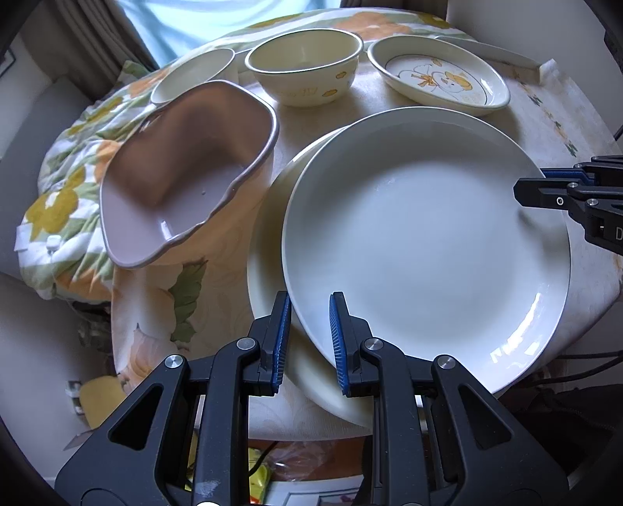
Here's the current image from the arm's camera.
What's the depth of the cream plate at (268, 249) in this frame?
12.7 centimetres.

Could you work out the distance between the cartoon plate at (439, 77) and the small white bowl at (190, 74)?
31.4 centimetres.

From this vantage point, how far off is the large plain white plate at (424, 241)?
13.0 centimetres.

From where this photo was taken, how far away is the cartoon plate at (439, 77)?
21.5 centimetres.

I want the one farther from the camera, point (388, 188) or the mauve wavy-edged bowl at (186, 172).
The mauve wavy-edged bowl at (186, 172).

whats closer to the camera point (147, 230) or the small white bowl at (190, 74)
Point (147, 230).

